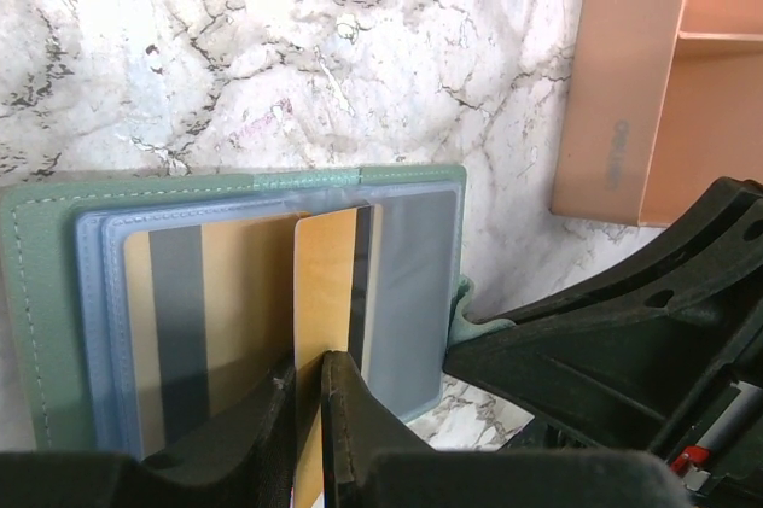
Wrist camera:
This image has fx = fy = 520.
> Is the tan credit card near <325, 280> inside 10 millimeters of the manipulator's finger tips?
No
